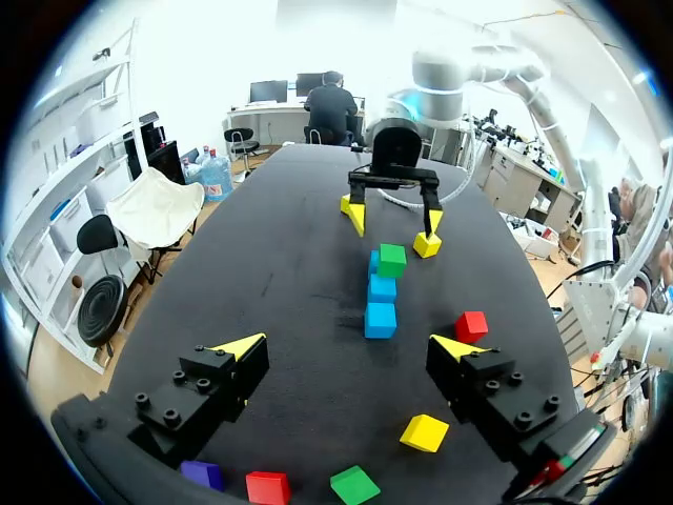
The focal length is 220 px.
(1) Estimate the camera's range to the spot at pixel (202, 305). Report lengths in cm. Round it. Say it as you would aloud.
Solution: twenty-four centimetres
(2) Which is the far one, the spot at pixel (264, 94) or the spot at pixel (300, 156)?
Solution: the spot at pixel (264, 94)
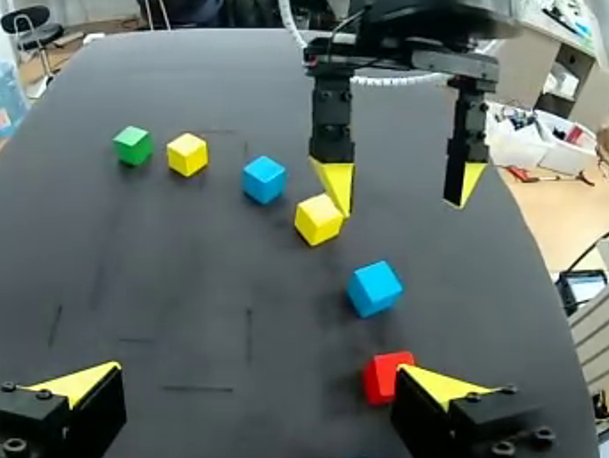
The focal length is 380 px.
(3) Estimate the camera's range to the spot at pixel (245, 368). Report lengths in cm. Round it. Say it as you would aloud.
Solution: twenty-six centimetres
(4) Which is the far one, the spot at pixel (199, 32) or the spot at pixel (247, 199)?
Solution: the spot at pixel (199, 32)
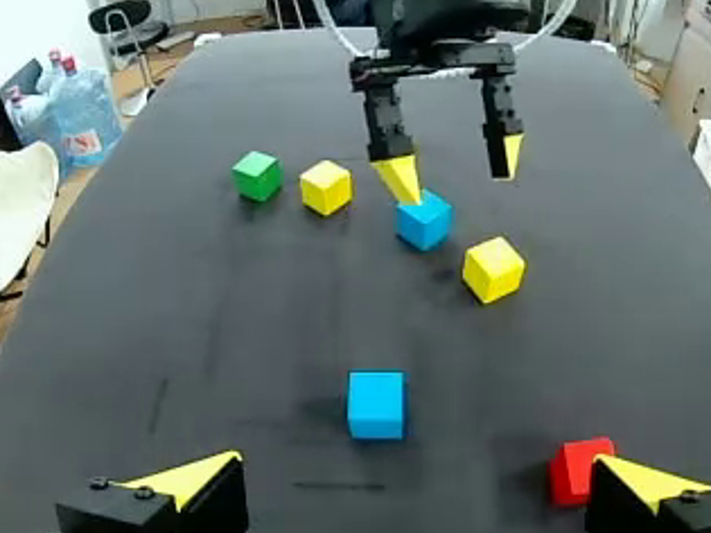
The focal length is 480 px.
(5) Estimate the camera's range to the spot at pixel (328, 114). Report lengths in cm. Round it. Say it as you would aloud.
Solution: fifty-one centimetres
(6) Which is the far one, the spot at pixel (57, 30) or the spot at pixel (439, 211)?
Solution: the spot at pixel (57, 30)
